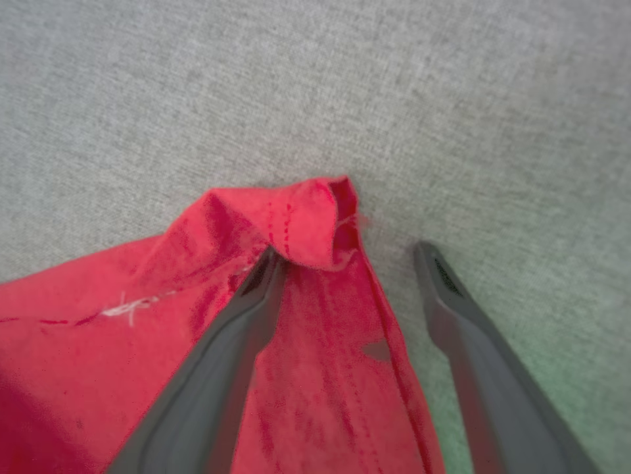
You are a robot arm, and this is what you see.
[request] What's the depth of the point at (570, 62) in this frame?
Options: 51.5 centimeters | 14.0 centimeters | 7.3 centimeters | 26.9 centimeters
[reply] 7.3 centimeters
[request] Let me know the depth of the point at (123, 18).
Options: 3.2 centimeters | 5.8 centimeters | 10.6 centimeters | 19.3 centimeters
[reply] 10.6 centimeters
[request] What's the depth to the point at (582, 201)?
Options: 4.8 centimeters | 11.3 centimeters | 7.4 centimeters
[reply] 7.4 centimeters
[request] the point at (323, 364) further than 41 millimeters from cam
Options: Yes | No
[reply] Yes
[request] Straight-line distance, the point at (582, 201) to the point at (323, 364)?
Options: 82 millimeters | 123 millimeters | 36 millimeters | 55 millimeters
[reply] 82 millimeters
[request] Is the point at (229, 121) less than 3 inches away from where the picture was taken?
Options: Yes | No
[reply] No
